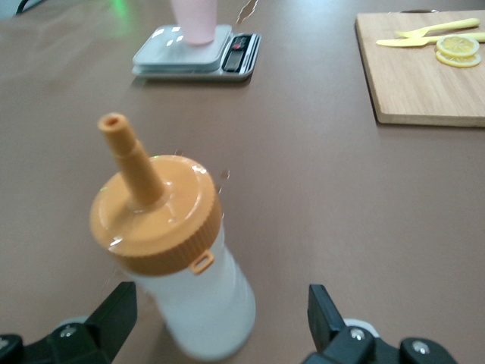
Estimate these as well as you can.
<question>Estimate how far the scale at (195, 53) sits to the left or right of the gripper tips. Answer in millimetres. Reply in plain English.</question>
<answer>The TCP must translate sideways to align with the scale at (195, 53), by 67 mm to the left.</answer>
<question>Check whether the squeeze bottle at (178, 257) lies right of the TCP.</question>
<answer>no</answer>
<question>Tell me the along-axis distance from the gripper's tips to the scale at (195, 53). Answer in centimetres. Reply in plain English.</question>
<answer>Along the gripper's pointing direction, the scale at (195, 53) lies ahead of the fingertips by 34.7 cm.</answer>
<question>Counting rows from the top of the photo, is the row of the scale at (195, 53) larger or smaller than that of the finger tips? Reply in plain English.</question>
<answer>The row number is smaller for the scale at (195, 53).</answer>
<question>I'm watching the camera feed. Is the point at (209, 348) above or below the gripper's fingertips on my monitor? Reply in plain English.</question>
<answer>The point at (209, 348) appears below the gripper's fingertips in the shot.</answer>
